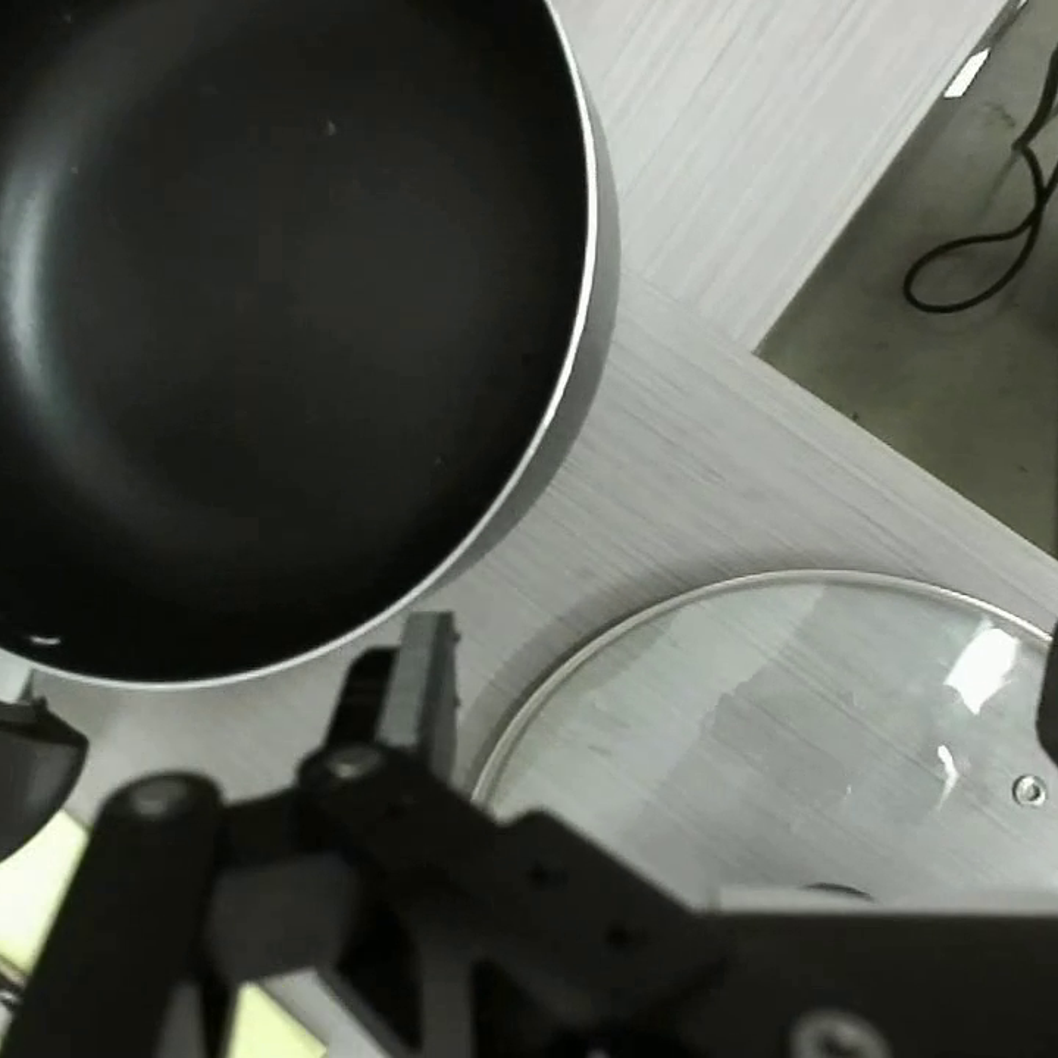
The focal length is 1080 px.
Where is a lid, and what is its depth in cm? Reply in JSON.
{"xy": [779, 739], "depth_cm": 36.7}
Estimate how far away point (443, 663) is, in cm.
14.2
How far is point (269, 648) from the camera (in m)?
0.319
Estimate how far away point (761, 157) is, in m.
0.352
